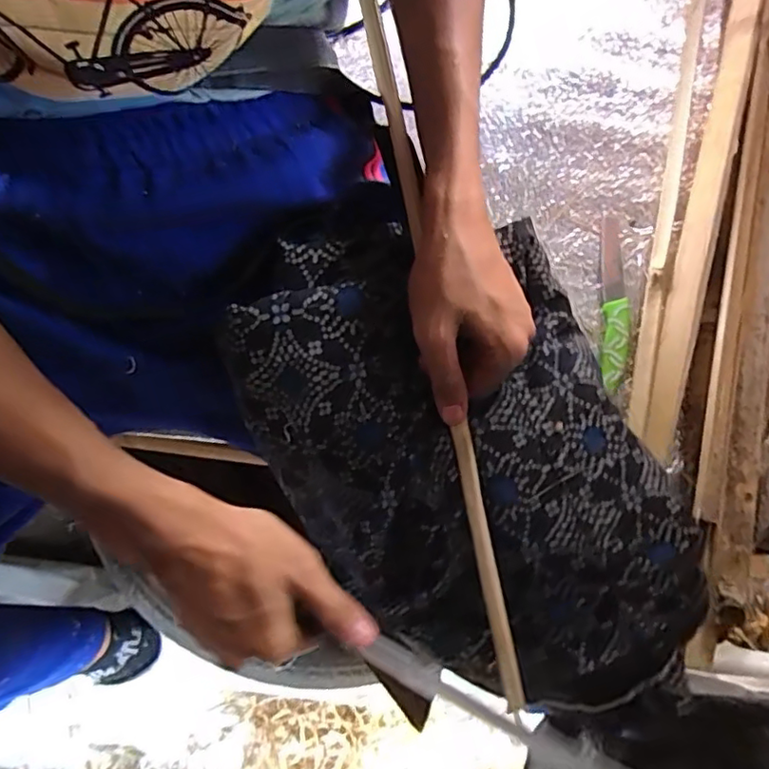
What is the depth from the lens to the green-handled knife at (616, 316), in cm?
54.1
